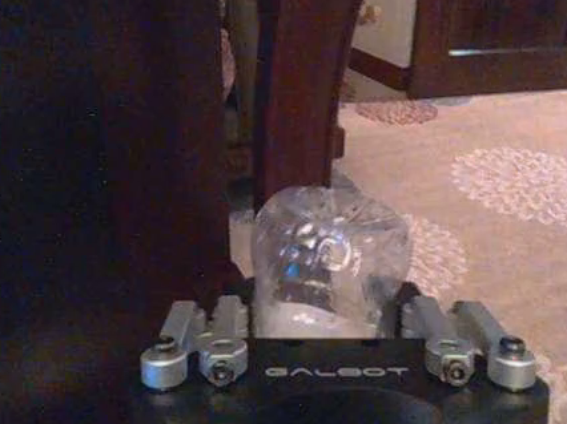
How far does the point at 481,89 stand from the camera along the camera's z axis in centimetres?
194.6

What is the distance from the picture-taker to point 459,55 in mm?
1864

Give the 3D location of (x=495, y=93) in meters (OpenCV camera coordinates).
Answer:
(0.823, -0.460, 1.968)

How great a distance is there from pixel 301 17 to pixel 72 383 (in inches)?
22.76

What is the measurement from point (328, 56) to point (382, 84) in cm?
175.2

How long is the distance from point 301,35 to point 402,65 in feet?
5.497

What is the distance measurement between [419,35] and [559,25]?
587 mm

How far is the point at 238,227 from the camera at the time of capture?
113.7 cm

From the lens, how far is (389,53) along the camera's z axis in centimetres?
200.7

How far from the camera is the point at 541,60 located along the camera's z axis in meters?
1.955

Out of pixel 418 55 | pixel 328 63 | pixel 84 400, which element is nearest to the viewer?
pixel 328 63

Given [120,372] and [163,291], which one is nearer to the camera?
[120,372]

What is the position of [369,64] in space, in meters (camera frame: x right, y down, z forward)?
(0.360, -0.621, 2.140)

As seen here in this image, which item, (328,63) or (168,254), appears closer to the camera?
(328,63)

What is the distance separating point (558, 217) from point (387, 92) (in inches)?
36.72

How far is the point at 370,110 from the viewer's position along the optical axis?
5.868 ft

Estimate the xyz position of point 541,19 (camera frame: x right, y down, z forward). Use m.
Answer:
(0.972, -0.728, 1.886)

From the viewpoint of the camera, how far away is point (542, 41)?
1.931 m

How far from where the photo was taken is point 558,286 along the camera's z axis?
3.268 feet

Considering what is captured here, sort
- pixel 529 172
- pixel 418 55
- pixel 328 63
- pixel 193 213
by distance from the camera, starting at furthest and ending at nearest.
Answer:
1. pixel 418 55
2. pixel 529 172
3. pixel 193 213
4. pixel 328 63

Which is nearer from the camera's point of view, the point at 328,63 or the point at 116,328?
the point at 328,63

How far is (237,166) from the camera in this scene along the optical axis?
1.164 metres

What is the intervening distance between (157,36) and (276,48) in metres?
0.317
